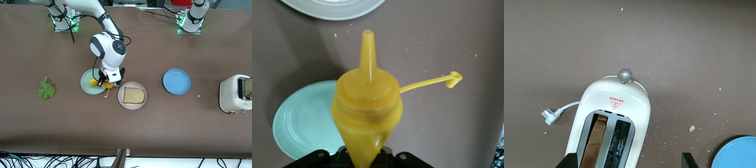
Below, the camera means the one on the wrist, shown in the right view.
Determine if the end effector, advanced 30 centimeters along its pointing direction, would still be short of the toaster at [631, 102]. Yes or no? no
